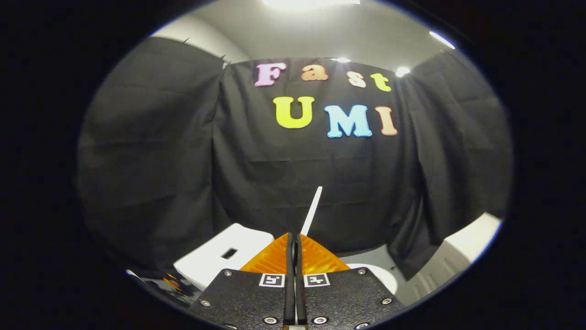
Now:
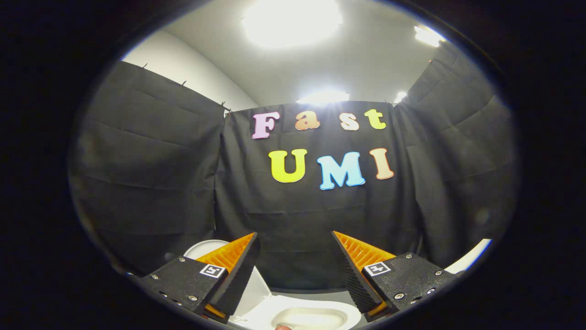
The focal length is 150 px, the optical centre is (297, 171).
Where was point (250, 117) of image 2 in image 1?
[253, 67]
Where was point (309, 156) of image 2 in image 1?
[316, 103]
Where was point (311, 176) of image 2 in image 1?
[317, 123]
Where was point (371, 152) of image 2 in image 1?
[376, 108]
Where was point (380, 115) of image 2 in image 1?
[385, 80]
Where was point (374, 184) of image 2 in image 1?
[380, 138]
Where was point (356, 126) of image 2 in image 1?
[363, 84]
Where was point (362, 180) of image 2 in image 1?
[369, 132]
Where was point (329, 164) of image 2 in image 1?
[337, 113]
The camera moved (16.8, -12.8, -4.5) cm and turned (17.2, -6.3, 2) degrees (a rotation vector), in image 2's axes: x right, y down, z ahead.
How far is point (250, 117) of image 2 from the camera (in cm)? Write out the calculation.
Same point in image 1: (253, 67)
Lens distortion: too large to triangulate
Depth ~ 148.5 cm
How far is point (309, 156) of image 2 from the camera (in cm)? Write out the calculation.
Same point in image 1: (316, 103)
Lens distortion: too large to triangulate
Depth ~ 126.9 cm
